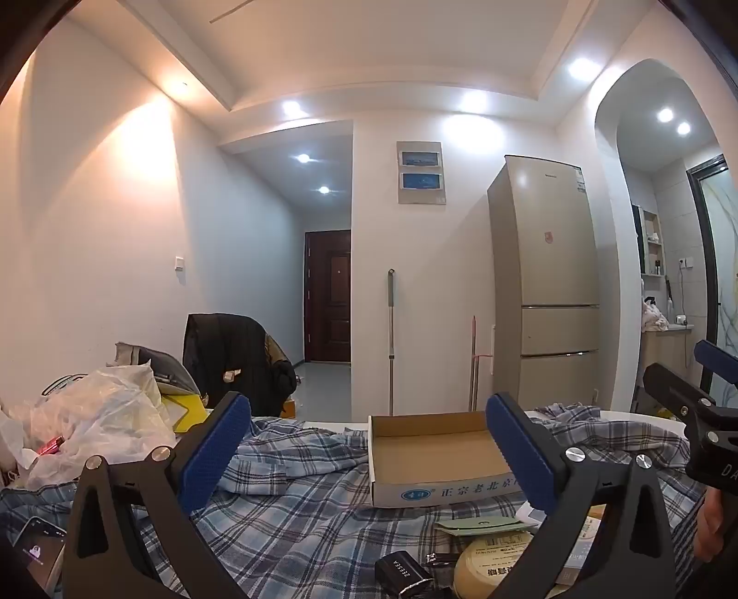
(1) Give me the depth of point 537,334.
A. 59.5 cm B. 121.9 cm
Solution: B
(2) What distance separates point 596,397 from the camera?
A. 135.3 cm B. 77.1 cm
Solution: A
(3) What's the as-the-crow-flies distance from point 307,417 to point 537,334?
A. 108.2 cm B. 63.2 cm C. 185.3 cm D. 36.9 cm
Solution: C
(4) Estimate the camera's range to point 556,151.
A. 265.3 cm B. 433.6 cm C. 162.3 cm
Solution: C
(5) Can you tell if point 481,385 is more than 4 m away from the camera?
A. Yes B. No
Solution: B
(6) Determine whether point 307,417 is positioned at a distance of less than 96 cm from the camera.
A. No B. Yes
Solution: A
